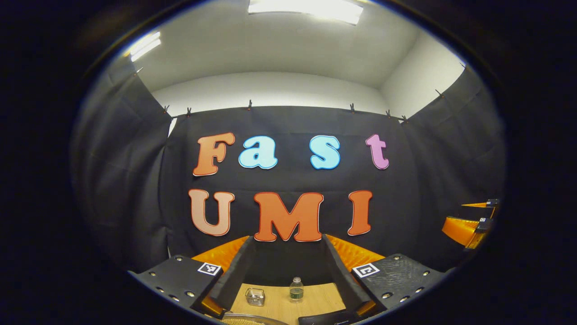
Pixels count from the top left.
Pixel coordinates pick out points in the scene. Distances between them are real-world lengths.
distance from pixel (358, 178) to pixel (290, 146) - 316 mm
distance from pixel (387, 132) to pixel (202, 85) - 1807 mm
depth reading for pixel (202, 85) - 1183 mm
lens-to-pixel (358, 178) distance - 539 mm
